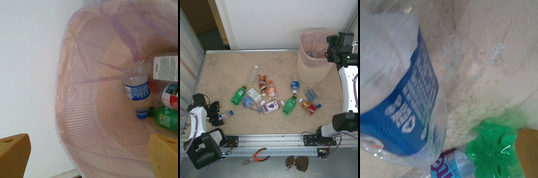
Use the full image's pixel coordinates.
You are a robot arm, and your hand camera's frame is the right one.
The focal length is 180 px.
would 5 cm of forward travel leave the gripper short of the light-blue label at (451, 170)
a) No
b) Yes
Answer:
b) Yes
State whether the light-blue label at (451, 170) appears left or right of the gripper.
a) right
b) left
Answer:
a) right
